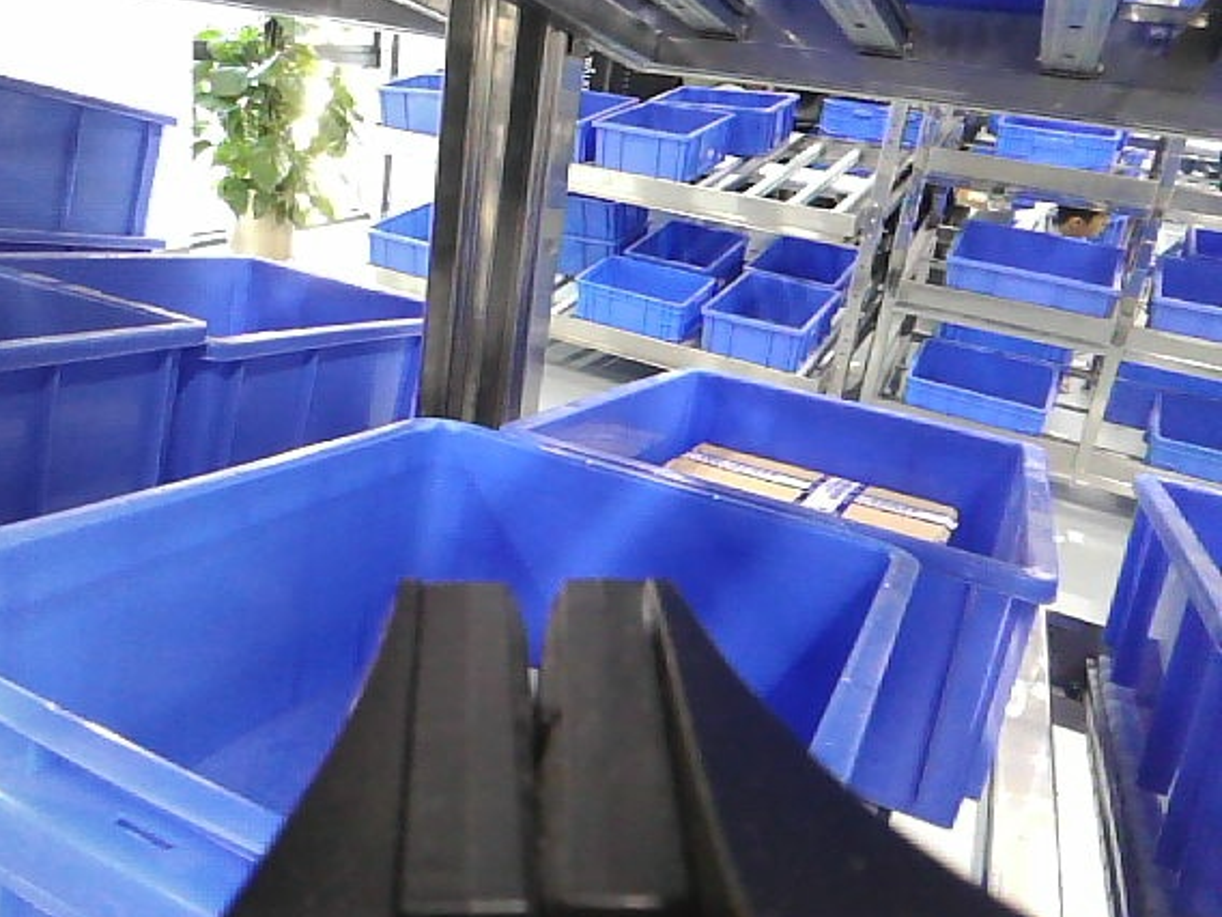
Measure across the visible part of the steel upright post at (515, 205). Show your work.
True size: about 11.9 cm
Edge pixels: (435, 199), (560, 209)
Apparent size = sqrt((560 - 435)^2 + (209 - 199)^2) = 125 px
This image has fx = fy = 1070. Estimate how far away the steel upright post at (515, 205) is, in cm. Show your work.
Distance = focal length * true size / apparent size = 1070 * 11.9 / 125 = 101.9 cm
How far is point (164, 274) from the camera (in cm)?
114.2
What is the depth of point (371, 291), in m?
1.175
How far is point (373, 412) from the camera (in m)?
1.004
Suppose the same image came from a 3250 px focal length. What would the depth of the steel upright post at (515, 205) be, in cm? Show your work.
Distance = focal length * true size / apparent size = 3250 * 11.9 / 125 = 309.4 cm
